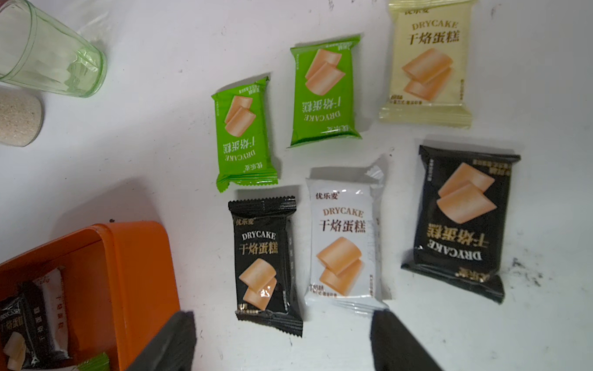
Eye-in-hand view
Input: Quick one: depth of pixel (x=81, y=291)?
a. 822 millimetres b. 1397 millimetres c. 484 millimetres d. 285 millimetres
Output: d
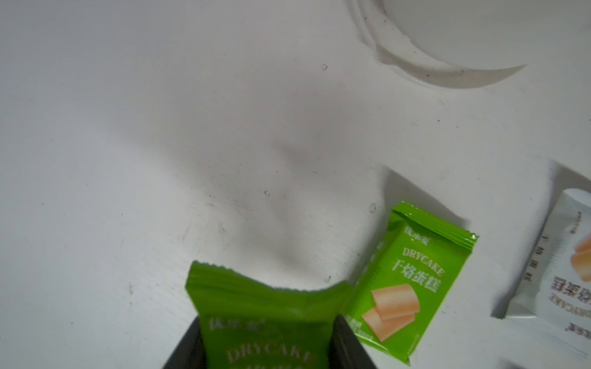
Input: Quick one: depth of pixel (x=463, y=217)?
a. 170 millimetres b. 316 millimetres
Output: a
